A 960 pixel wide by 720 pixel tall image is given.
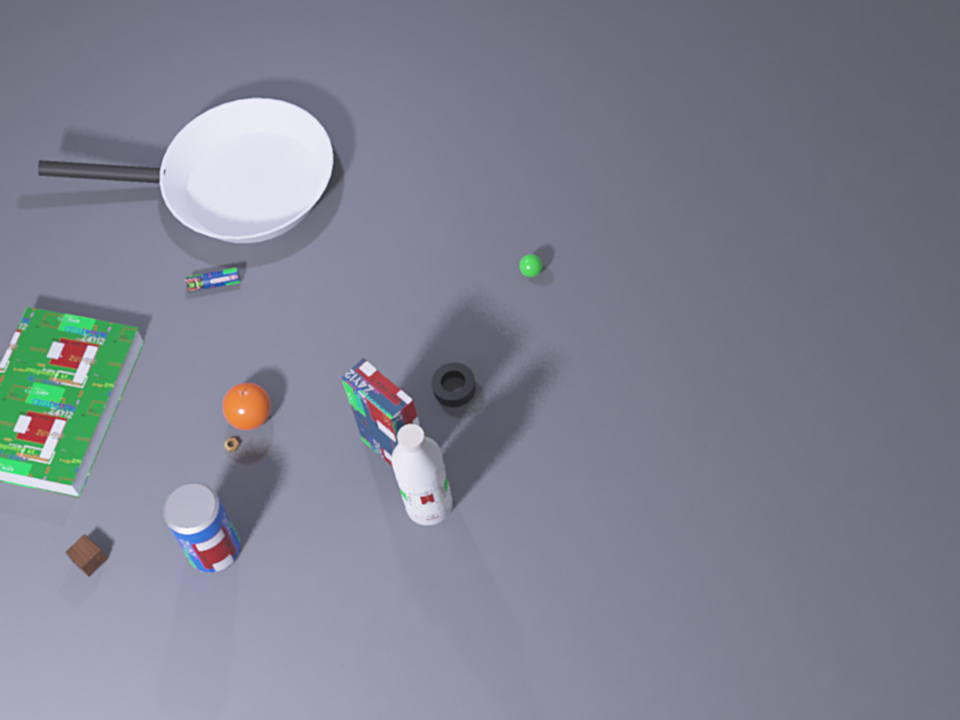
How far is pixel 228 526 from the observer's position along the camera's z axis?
6.436 ft

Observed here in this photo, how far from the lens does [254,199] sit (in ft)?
7.50

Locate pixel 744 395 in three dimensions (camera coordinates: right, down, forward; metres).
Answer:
(0.331, 0.044, 2.063)

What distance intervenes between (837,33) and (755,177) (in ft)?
0.92

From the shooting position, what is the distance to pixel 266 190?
2.29 metres

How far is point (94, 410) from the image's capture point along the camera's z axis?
2.10m

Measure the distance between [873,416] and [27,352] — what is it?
1.08 m

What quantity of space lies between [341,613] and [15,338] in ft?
1.94

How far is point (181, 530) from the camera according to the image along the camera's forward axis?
75.03 inches

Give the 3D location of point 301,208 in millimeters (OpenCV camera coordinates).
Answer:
(-246, -208, 2271)

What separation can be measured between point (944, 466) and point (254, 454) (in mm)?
850

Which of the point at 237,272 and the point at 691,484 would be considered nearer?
the point at 691,484

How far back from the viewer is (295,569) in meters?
2.00

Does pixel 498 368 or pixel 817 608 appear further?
pixel 498 368

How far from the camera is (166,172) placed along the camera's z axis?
2.28 metres

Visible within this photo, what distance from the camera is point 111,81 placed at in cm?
242.7

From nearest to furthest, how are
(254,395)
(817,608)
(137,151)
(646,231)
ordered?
(817,608), (254,395), (646,231), (137,151)
